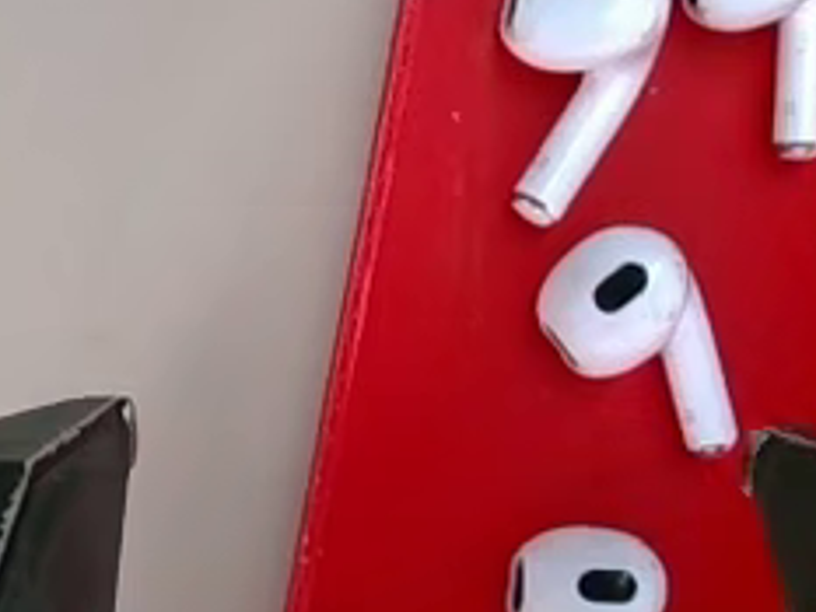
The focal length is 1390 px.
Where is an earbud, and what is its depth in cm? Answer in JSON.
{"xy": [618, 306], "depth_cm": 16.1}
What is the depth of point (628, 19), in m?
0.153
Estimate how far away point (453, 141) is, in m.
0.165
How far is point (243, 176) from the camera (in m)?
0.164
